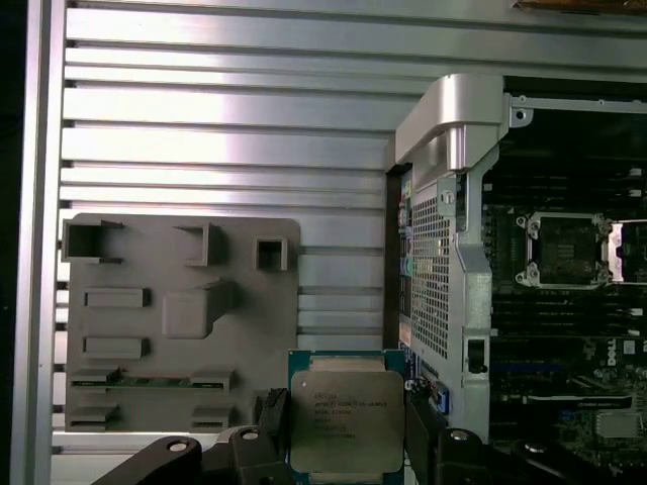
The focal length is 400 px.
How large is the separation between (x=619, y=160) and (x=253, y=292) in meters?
0.385

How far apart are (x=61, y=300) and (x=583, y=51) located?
0.592 meters

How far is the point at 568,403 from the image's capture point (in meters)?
0.319

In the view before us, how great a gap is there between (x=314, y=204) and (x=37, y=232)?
0.272 m

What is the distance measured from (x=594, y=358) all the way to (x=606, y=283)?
7.5 centimetres

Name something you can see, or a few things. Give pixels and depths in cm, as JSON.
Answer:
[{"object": "square metal-framed socket", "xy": [566, 248], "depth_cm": 39.2}, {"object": "cpu", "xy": [346, 418], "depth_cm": 14.9}, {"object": "grey fixture", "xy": [183, 314], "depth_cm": 24.9}]

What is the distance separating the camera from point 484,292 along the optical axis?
23.4cm

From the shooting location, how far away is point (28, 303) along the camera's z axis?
38.4 centimetres

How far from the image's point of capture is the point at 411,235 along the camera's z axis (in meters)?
0.348

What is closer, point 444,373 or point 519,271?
point 444,373

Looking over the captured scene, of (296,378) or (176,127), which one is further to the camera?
(176,127)

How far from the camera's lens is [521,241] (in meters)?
0.391

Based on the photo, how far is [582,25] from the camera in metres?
0.419

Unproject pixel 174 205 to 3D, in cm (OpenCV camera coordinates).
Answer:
(-14.6, -4.2, 39.5)

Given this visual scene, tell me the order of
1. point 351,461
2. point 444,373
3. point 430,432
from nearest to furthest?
point 430,432, point 351,461, point 444,373

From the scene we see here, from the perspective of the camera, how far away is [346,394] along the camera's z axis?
0.150 metres

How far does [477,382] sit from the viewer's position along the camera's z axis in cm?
23.3

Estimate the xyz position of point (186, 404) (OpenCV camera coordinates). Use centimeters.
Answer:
(-13.1, 15.1, 38.4)
